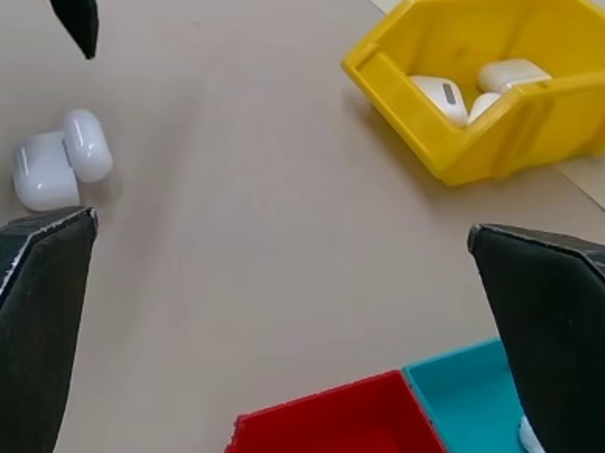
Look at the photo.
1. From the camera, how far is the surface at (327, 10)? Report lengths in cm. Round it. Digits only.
52
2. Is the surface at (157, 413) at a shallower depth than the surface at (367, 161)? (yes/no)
Yes.
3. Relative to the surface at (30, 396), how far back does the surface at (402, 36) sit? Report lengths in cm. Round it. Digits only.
34
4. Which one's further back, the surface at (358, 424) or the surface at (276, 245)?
surface at (276, 245)
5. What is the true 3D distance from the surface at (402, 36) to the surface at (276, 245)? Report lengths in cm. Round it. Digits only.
18
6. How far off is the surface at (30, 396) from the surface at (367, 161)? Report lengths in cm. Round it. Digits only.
33
